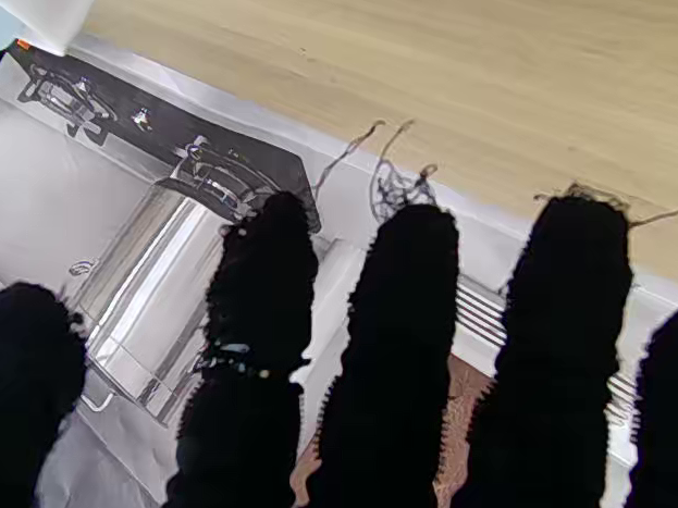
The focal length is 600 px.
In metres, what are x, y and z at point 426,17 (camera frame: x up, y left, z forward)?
(0.115, -0.042, 0.295)

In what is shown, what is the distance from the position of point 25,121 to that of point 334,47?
31.08 inches

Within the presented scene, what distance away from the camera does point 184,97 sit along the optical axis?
0.828 m

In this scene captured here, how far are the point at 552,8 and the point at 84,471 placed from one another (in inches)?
27.08

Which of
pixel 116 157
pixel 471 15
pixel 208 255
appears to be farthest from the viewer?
pixel 116 157

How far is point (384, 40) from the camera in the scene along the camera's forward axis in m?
0.351

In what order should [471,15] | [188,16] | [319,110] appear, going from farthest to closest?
1. [319,110]
2. [188,16]
3. [471,15]

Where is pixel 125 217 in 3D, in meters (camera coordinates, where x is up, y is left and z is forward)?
(0.051, 0.298, 0.824)

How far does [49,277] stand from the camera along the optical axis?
2.822 ft

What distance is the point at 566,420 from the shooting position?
0.336ft

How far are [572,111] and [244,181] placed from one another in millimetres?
486

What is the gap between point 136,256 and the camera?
0.772m

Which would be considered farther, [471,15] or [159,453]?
[159,453]

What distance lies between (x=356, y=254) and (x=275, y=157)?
17.8cm

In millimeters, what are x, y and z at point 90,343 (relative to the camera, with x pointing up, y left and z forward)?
(-114, 318, 750)

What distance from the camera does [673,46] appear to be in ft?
0.699

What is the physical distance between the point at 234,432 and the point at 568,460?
0.059 meters

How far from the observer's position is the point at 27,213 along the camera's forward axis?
3.035ft

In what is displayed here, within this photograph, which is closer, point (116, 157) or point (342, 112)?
point (342, 112)

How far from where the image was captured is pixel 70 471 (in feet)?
2.273

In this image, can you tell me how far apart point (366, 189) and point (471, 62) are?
335mm

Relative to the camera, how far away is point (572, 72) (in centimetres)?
26.8

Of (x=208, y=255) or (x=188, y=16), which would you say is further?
(x=208, y=255)
